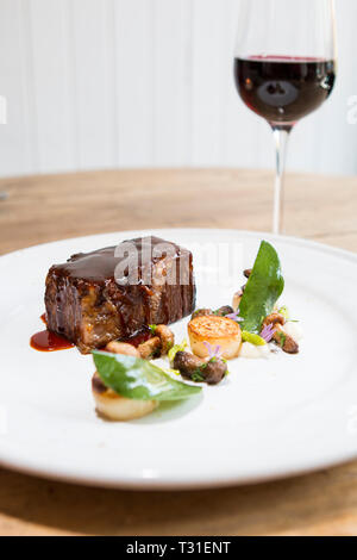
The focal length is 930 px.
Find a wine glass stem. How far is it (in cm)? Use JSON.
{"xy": [280, 174], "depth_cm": 77.7}
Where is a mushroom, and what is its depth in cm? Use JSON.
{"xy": [200, 368], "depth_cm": 59.0}
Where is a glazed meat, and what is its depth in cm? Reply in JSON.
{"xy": [119, 291], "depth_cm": 66.8}
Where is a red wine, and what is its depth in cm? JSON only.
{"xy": [283, 86], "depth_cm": 73.0}
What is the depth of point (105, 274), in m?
0.66
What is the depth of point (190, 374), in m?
0.59
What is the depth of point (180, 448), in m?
0.50
